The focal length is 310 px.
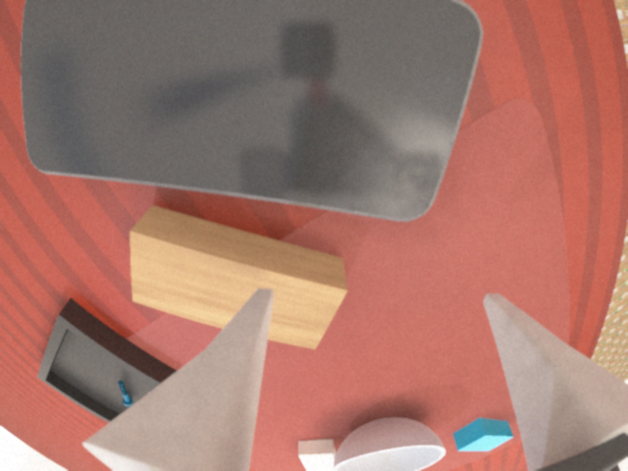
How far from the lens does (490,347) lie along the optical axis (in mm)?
156

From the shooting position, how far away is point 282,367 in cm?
15.7

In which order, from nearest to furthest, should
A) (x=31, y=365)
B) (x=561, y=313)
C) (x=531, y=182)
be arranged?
(x=531, y=182) < (x=561, y=313) < (x=31, y=365)

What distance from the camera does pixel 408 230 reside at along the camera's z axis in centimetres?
11.3

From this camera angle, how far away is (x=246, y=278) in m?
0.100

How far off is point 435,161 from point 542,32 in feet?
0.215

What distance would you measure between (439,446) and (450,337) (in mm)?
86

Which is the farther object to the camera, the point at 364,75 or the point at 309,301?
the point at 309,301

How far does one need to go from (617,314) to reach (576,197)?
110.00 inches

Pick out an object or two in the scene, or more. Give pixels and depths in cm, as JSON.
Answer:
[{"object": "bowl", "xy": [387, 440], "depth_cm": 16.1}, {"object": "block", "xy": [230, 272], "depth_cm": 9.9}, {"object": "bolt", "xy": [127, 397], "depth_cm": 17.1}, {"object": "phone", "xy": [252, 96], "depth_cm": 8.0}, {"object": "tray", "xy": [94, 370], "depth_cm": 16.4}]

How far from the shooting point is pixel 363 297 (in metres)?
0.131

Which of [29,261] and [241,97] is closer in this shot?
[241,97]

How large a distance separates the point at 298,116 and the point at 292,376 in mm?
136

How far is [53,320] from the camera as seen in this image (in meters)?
0.143

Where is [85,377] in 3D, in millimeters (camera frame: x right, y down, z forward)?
(-166, 103, 170)

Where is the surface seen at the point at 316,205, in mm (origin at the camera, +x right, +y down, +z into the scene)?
(1, -9, 99)

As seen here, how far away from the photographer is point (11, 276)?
0.412ft

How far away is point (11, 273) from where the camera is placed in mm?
125
